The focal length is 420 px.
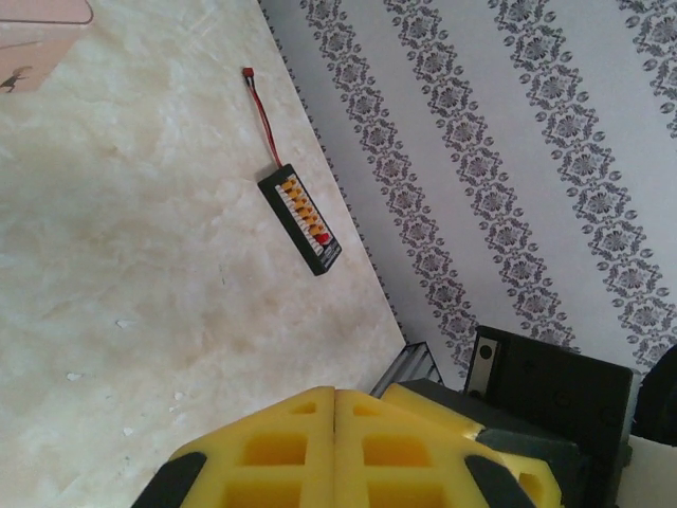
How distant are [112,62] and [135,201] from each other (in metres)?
0.14

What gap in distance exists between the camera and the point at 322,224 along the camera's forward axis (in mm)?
567

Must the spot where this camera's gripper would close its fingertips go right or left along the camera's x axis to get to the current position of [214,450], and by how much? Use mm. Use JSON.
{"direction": "left", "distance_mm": 19}

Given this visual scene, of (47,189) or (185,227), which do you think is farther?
(185,227)

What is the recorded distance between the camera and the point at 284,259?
511 millimetres

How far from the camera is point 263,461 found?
74 millimetres

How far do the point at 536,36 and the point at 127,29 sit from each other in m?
0.53

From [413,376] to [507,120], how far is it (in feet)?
1.39

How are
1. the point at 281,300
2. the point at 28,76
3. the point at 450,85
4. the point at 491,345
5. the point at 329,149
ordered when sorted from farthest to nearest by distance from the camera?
the point at 329,149 → the point at 450,85 → the point at 281,300 → the point at 28,76 → the point at 491,345

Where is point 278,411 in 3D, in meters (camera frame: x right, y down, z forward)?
(-0.010, 0.029, 0.079)

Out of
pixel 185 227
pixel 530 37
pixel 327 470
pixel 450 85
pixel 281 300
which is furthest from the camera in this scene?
pixel 450 85

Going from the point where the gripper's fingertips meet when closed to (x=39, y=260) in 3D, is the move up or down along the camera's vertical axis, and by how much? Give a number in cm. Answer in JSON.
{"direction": "up", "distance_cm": 3.2}

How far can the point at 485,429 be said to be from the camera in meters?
0.11

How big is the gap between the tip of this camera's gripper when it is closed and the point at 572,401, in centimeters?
9.8

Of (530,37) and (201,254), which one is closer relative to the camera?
(201,254)

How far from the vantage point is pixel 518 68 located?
0.60 metres

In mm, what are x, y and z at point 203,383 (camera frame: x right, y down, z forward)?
(-111, 109, 359)

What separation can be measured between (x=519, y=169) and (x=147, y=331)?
562 mm

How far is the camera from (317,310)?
1.745ft

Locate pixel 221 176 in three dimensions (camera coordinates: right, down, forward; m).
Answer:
(-0.124, -0.091, 0.468)

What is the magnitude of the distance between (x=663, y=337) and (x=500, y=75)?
447 millimetres

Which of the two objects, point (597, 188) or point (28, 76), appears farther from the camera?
point (597, 188)

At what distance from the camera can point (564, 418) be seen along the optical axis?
0.473ft

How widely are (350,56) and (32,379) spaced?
658 mm

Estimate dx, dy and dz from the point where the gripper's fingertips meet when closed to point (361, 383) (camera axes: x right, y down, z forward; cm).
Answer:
(3.9, 13.3, 46.0)

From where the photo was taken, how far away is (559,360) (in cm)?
14.9

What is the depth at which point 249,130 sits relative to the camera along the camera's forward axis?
540 millimetres
